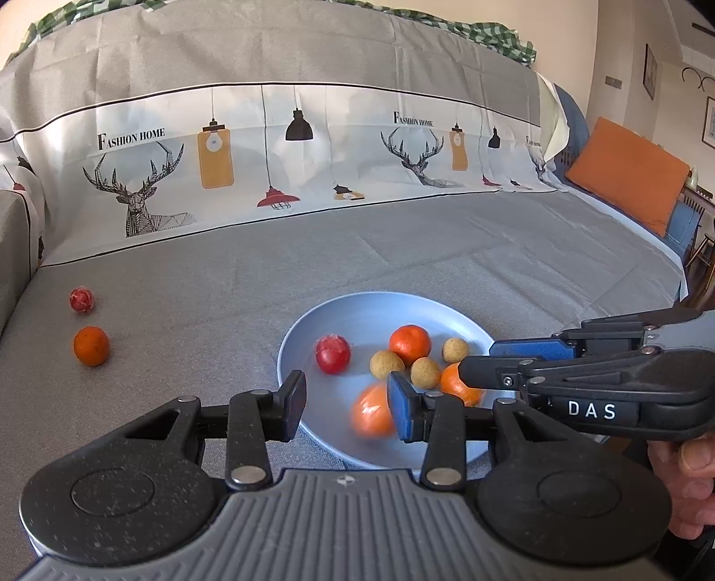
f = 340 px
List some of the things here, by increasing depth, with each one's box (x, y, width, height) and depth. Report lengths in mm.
orange fruit: [351, 381, 45, 56]; 220 mm
orange fruit: [73, 326, 37, 40]; 235 mm
orange fruit: [440, 363, 45, 44]; 249 mm
light brown ball: [410, 357, 32, 32]; 262 mm
light brown ball: [370, 350, 35, 30]; 270 mm
red fruit: [315, 335, 36, 40]; 273 mm
orange fruit: [389, 325, 43, 41]; 283 mm
light brown ball: [442, 337, 27, 27]; 285 mm
red fruit: [69, 287, 25, 26]; 285 mm
light blue plate: [278, 292, 215, 177]; 333 mm

